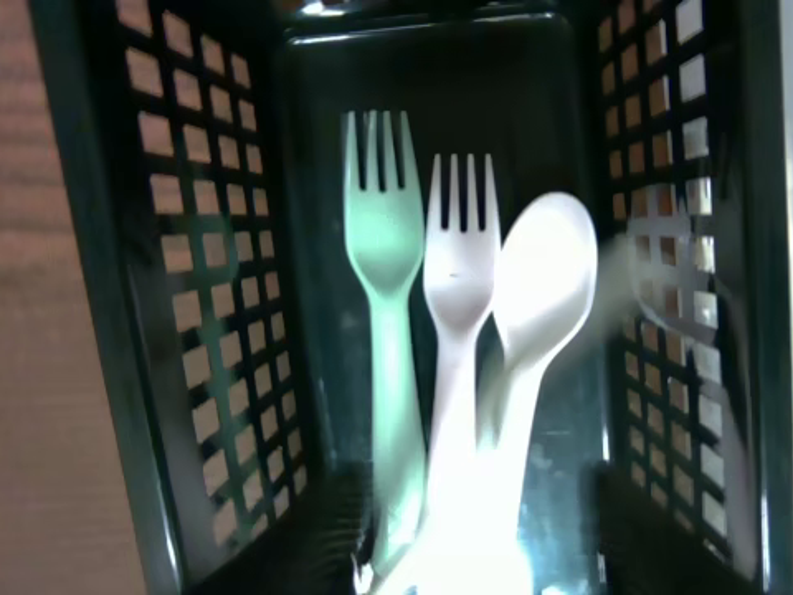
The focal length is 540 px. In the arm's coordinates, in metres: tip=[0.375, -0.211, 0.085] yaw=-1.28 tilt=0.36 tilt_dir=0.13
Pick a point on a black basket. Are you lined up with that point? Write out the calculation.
Black basket: at (200, 85)
Spot straight below the gripper: (454, 382)
Error right in the image ≈ -0.061 m
Error up in the image ≈ 0.080 m
Image right, in the arm's axes = (cos(yaw), sin(yaw)) = (cos(-1.28), sin(-1.28)) = (0.287, -0.958)
Image up, in the arm's axes = (-sin(yaw), cos(yaw)) = (0.958, 0.287)
Move = error right × image right + error up × image up = -0.061 × (0.287, -0.958) + 0.080 × (0.958, 0.287) = (0.059, 0.081) m
Target = tip + move = (0.375, -0.211) + (0.059, 0.081) = (0.434, -0.130) m
Distance to move = √(0.059² + 0.081²) = 0.100 m
Lined up (within 0.02 m)? 0.100 ≥ 0.02, so no
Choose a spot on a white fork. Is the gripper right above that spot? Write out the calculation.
White fork: at (461, 253)
Spot straight below the gripper: (454, 382)
Error right in the image ≈ 0.002 m
Error up in the image ≈ 0.039 m
Image right, in the arm's axes = (cos(yaw), sin(yaw)) = (cos(-1.28), sin(-1.28)) = (0.287, -0.958)
Image up, in the arm's axes = (-sin(yaw), cos(yaw)) = (0.958, 0.287)
Move = error right × image right + error up × image up = 0.002 × (0.287, -0.958) + 0.039 × (0.958, 0.287) = (0.038, 0.009) m
Target = tip + move = (0.375, -0.211) + (0.038, 0.009) = (0.413, -0.202) m
Distance to move = √(0.038² + 0.009²) = 0.039 m
Lined up (within 0.02 m)? 0.039 ≥ 0.02, so no
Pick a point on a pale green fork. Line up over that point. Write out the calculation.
Pale green fork: at (380, 212)
Spot straight below the gripper: (454, 382)
Error right in the image ≈ -0.023 m
Error up in the image ≈ 0.052 m
Image right, in the arm's axes = (cos(yaw), sin(yaw)) = (cos(-1.28), sin(-1.28)) = (0.287, -0.958)
Image up, in the arm's axes = (-sin(yaw), cos(yaw)) = (0.958, 0.287)
Move = error right × image right + error up × image up = -0.023 × (0.287, -0.958) + 0.052 × (0.958, 0.287) = (0.043, 0.037) m
Target = tip + move = (0.375, -0.211) + (0.043, 0.037) = (0.418, -0.174) m
Distance to move = √(0.043² + 0.037²) = 0.057 m
Already lined up (within 0.02 m)? 0.057 ≥ 0.02, so no
